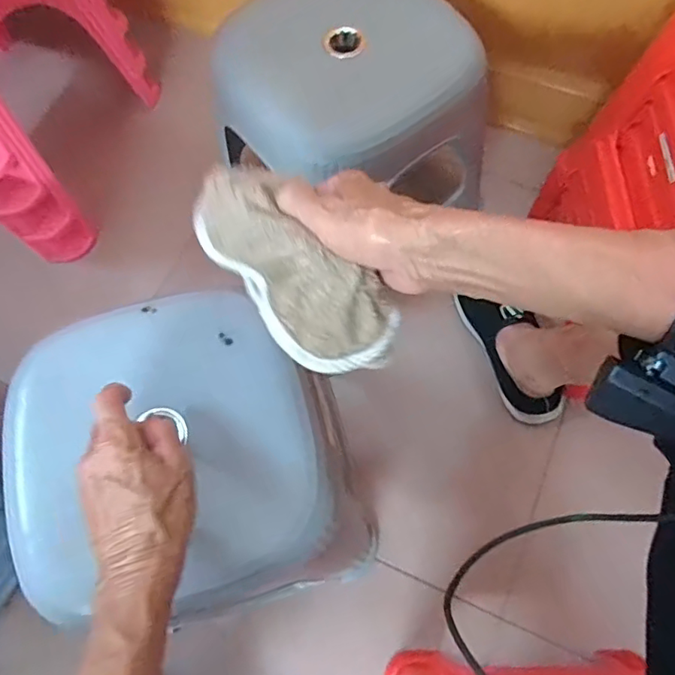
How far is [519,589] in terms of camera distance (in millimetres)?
650

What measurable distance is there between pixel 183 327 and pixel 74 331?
0.094 m

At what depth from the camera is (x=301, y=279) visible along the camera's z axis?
34.2 cm

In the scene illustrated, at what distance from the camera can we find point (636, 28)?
0.664 metres

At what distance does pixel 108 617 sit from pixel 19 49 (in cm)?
112.7

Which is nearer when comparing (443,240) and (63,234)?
(443,240)

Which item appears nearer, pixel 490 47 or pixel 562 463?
pixel 562 463

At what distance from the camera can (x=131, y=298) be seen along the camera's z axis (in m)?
0.838

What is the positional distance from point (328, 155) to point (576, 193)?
31.6 centimetres

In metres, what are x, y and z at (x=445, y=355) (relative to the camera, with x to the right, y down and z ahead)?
(0.153, 0.025, 0.776)

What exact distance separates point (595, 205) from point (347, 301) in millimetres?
425

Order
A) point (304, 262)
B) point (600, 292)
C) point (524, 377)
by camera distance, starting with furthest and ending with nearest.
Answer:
1. point (524, 377)
2. point (304, 262)
3. point (600, 292)

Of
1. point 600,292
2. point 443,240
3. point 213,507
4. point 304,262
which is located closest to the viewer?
point 600,292

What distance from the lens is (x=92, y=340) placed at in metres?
0.476

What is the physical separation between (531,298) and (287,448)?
0.748 feet

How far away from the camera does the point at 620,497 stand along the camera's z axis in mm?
635

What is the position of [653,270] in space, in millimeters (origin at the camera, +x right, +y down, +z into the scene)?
(141, -30, 245)

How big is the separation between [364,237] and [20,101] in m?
1.069

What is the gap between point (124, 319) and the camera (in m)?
0.482

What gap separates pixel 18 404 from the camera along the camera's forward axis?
0.460 meters

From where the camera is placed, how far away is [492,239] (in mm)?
286

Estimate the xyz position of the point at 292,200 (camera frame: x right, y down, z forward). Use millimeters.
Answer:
(-29, -86, 345)

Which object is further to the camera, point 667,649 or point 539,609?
point 539,609
